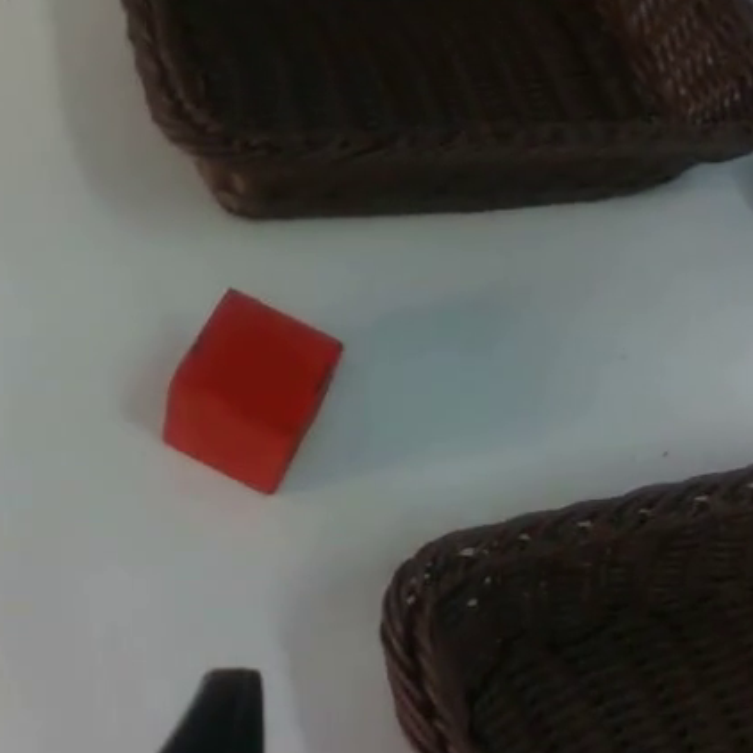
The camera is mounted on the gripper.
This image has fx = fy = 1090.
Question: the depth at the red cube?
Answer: I'd say 393mm.

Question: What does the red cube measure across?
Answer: 51mm, roughly.

